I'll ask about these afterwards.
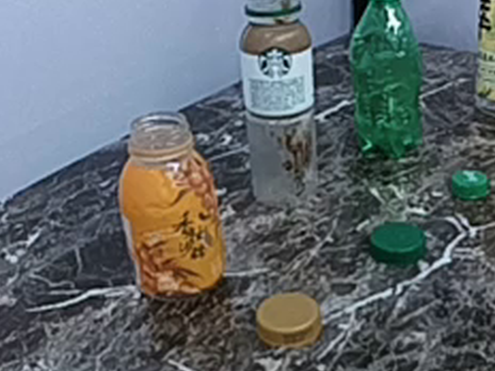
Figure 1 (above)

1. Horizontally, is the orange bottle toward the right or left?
Left
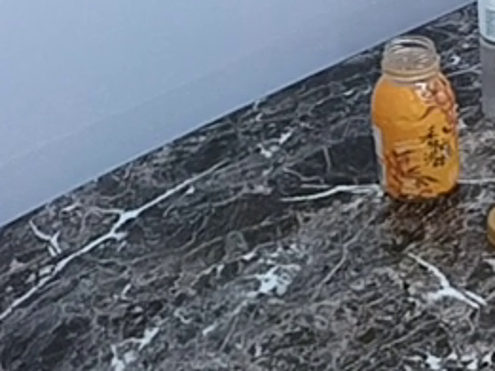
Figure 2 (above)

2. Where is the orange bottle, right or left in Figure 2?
Right
